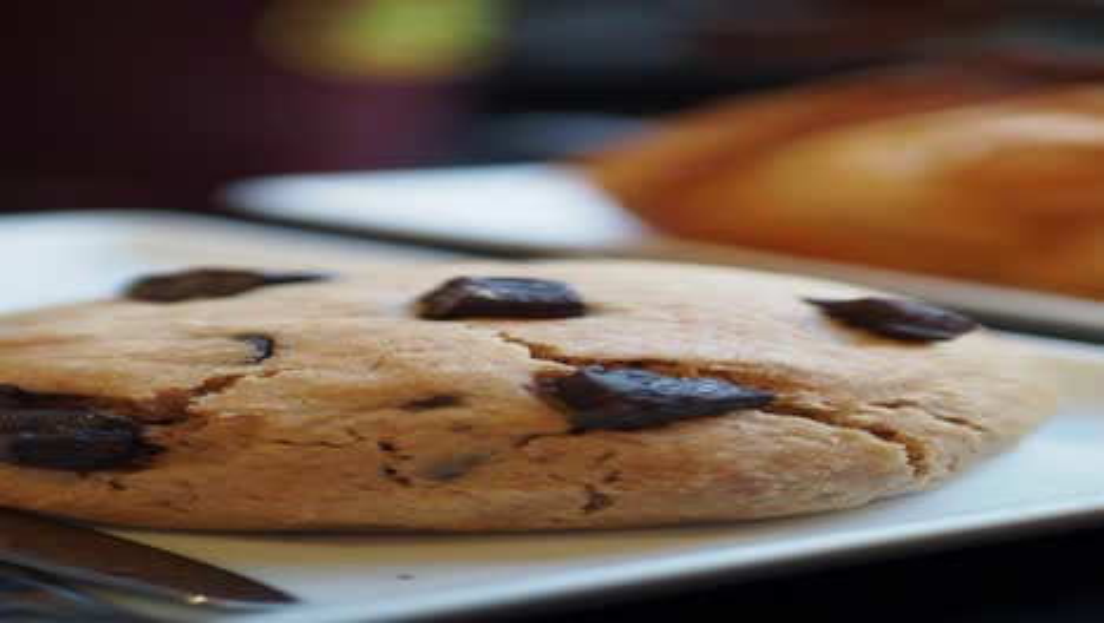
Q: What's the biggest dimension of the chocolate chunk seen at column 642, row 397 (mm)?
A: 18 mm
